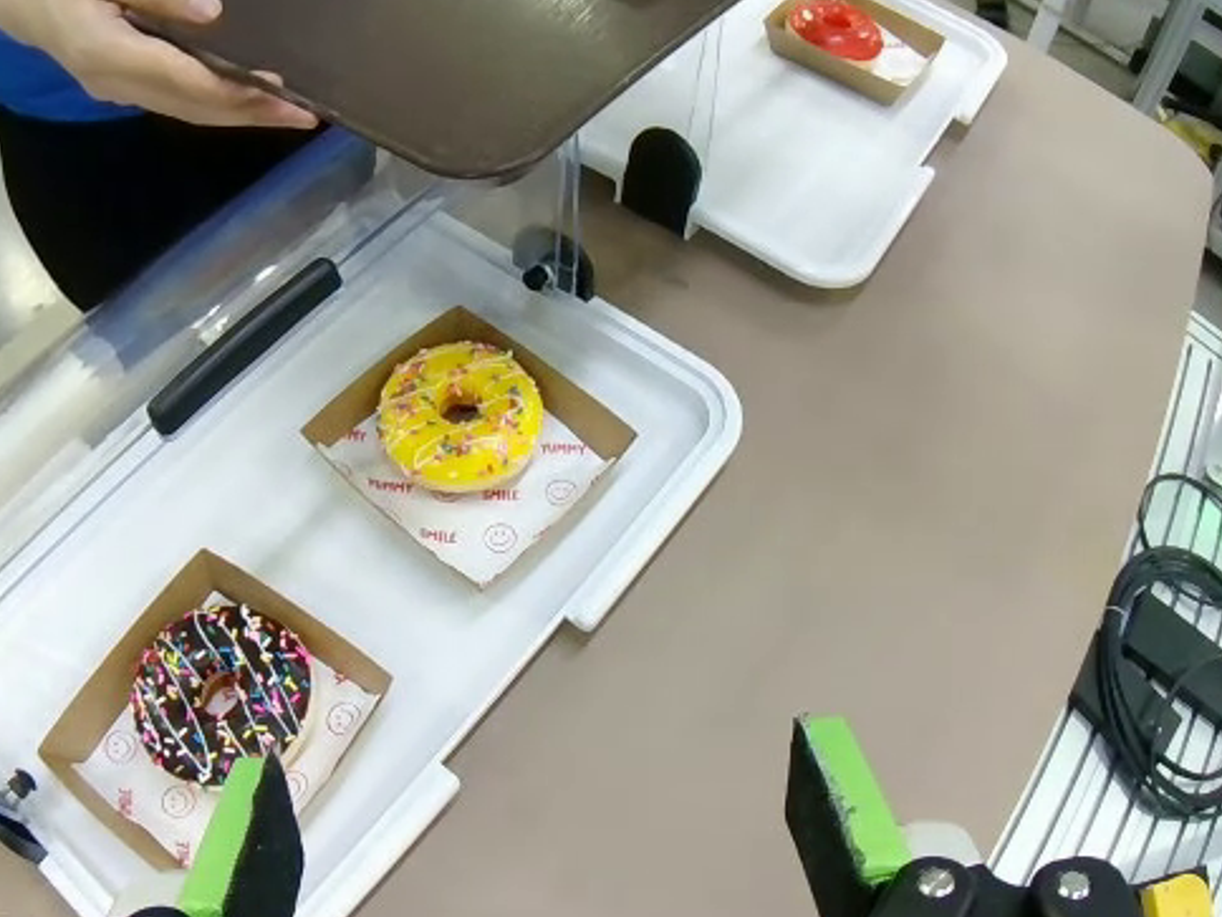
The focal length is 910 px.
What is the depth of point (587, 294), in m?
0.550
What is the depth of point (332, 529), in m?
0.504
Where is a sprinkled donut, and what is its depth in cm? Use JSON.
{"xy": [223, 678], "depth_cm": 42.1}
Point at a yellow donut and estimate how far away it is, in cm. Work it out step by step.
Location: (460, 407)
Endpoints: (379, 416), (541, 416)
Apparent size = 541 - 379 = 162 px
True size ≈ 9.0 cm
Distance from the camera = focal length × true size / apparent size = 910 × 9.0 / 162 = 50.6 cm
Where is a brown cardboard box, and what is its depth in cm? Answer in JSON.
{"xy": [599, 428], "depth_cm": 51.7}
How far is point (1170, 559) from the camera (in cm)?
64.9
